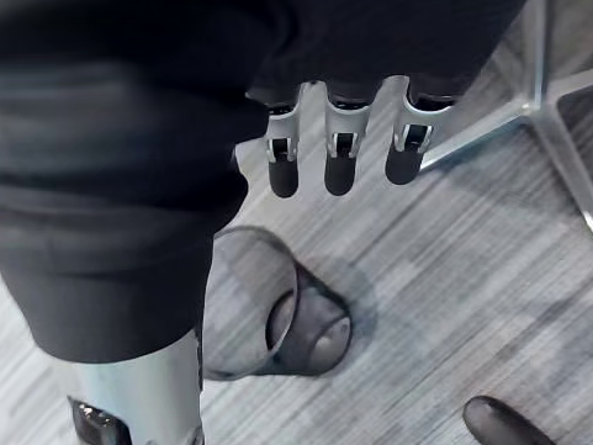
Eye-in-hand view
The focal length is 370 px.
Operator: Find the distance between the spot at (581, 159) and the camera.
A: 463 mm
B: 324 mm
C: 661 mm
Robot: C
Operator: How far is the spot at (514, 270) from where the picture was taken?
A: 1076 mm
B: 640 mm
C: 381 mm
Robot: B
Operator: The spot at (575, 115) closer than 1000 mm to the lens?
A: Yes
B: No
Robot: A
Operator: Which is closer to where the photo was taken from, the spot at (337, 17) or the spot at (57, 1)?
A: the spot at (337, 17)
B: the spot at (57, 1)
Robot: B
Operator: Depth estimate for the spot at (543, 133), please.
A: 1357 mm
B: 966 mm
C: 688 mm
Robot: C
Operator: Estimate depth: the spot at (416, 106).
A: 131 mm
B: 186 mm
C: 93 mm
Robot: A
